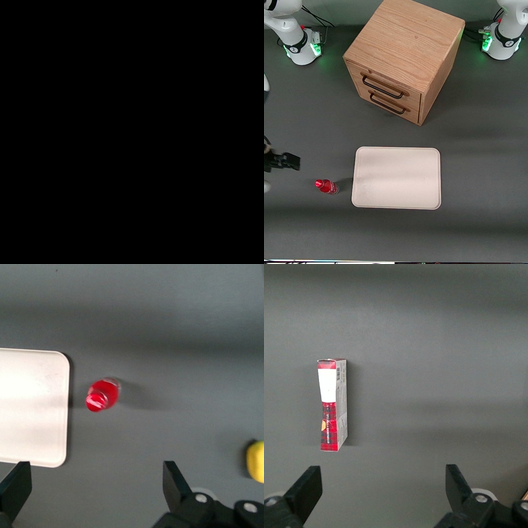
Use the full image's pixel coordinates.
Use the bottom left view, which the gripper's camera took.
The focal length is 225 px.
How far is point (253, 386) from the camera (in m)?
0.467
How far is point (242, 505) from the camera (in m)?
0.090
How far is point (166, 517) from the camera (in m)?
0.076
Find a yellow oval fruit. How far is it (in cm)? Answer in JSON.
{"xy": [263, 462], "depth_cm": 44.4}
